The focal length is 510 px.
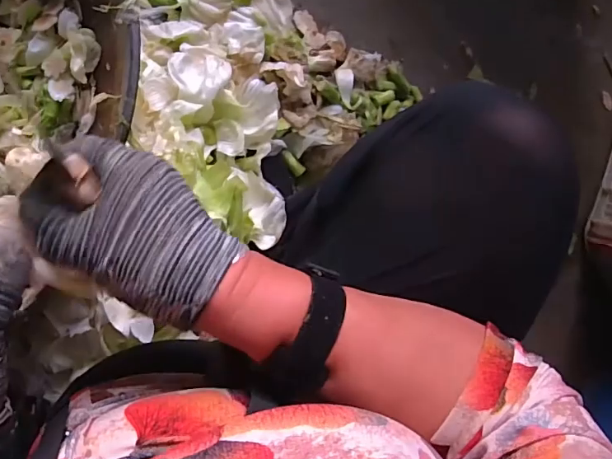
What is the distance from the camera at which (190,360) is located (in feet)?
1.07

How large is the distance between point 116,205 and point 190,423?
0.13 m

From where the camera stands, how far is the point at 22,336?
498 millimetres

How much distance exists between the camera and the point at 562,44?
2.960 feet

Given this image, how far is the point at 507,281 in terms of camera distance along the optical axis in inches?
12.73

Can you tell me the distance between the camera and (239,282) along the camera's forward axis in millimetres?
256

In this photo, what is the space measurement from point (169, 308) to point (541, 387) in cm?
22.5

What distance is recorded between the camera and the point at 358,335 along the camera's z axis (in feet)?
0.88

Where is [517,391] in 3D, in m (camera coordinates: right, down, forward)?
(0.131, 0.085, 0.271)

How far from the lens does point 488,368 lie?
0.28 metres

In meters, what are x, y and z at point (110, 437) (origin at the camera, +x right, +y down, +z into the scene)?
(-0.106, 0.118, 0.254)

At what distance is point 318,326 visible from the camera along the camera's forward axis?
0.871 feet

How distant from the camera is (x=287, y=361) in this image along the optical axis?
27.1 centimetres

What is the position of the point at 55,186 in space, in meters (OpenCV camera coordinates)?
(-0.126, -0.024, 0.236)
